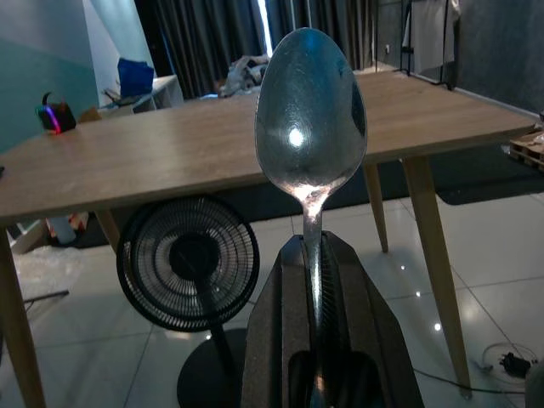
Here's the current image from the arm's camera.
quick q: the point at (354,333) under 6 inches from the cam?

Yes

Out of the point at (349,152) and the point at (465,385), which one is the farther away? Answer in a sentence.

The more distant is the point at (465,385).

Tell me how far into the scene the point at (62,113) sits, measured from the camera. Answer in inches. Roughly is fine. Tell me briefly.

About 42 inches.

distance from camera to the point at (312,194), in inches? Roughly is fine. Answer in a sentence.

It's roughly 5 inches from the lens.

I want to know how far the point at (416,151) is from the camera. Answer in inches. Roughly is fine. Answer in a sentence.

It's 22 inches away.

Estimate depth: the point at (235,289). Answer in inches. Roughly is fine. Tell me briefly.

Somewhere near 30 inches.

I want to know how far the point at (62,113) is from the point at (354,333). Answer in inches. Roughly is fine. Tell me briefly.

Approximately 48 inches.

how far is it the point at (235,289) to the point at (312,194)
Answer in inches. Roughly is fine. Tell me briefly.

Looks like 27 inches.

